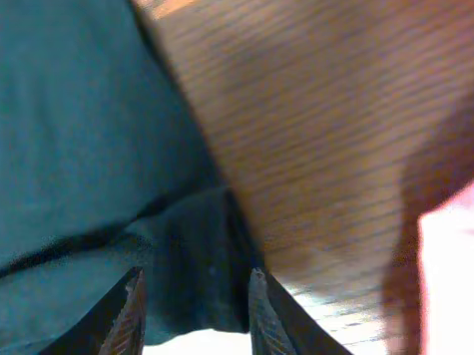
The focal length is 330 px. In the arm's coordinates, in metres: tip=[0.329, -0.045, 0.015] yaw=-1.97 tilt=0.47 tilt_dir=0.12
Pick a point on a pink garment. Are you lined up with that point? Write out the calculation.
Pink garment: pixel (470, 229)
Spot straight below the gripper: (214, 266)
Offset right in the image ≈ 0.071 m
Offset up in the image ≈ 0.021 m
Image right, in the arm's axes = (cos(yaw), sin(yaw)) = (cos(-1.97), sin(-1.97)) = (-0.389, -0.921)
Image up, in the arm's axes = (-sin(yaw), cos(yaw)) = (0.921, -0.389)
Move = offset right * image right + offset up * image up = 0.071 * (-0.389, -0.921) + 0.021 * (0.921, -0.389) = (-0.008, -0.074) m
New position = tip + move = (0.329, -0.045) + (-0.008, -0.074) = (0.321, -0.119) m
Length of the move = sqrt((-0.008)^2 + (-0.074)^2) = 0.074 m
Lined up (within 0.02 m)? 0.074 >= 0.02, so no
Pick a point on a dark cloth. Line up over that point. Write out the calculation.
Dark cloth: pixel (44, 150)
Spot straight below the gripper: (214, 266)
Offset right in the image ≈ -0.075 m
Offset up in the image ≈ 0.044 m
Image right, in the arm's axes = (cos(yaw), sin(yaw)) = (cos(-1.97), sin(-1.97)) = (-0.389, -0.921)
Image up, in the arm's axes = (-sin(yaw), cos(yaw)) = (0.921, -0.389)
Move = offset right * image right + offset up * image up = -0.075 * (-0.389, -0.921) + 0.044 * (0.921, -0.389) = (0.070, 0.052) m
New position = tip + move = (0.329, -0.045) + (0.070, 0.052) = (0.399, 0.007) m
Length of the move = sqrt(0.070^2 + 0.052^2) = 0.087 m
Lined up before the move (within 0.02 m)? 0.087 >= 0.02, so no
